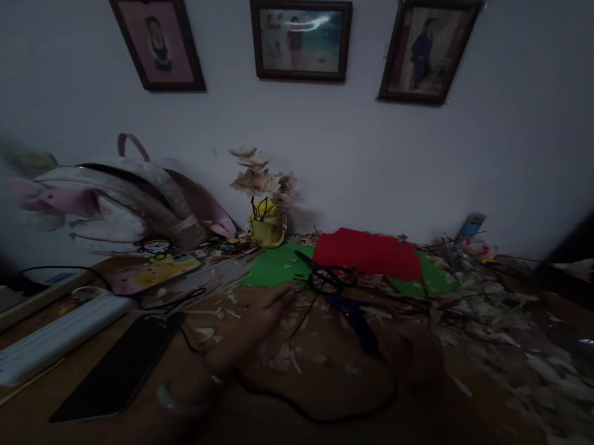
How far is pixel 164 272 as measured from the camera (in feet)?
1.669

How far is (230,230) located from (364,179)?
50.6 cm

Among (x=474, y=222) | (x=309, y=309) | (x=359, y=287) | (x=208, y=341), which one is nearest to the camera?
(x=208, y=341)

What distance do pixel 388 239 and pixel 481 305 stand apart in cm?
28.7

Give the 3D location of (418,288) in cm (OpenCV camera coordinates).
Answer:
(28.9, 20.9, 42.5)

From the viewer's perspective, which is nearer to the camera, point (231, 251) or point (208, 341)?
point (208, 341)

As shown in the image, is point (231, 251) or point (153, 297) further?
point (231, 251)

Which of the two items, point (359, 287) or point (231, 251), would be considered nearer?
point (359, 287)

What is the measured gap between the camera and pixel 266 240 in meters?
0.607

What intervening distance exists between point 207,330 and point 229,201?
0.471 m

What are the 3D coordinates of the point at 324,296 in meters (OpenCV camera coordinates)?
(0.064, 0.218, 0.430)

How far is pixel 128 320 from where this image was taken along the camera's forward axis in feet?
1.317

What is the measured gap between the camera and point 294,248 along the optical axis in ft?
2.029

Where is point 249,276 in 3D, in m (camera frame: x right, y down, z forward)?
(-0.112, 0.176, 0.510)

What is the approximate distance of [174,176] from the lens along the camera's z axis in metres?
0.648

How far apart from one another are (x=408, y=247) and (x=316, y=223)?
1.018 feet

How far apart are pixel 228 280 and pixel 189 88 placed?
2.046ft

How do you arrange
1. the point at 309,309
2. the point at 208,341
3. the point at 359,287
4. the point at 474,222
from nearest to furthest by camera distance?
the point at 208,341 < the point at 309,309 < the point at 359,287 < the point at 474,222

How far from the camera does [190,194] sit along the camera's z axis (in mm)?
664

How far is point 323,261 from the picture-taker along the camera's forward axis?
1.752 ft

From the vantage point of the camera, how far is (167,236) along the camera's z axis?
20.95 inches

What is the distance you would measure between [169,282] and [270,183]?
373 mm

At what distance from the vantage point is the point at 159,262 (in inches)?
21.14
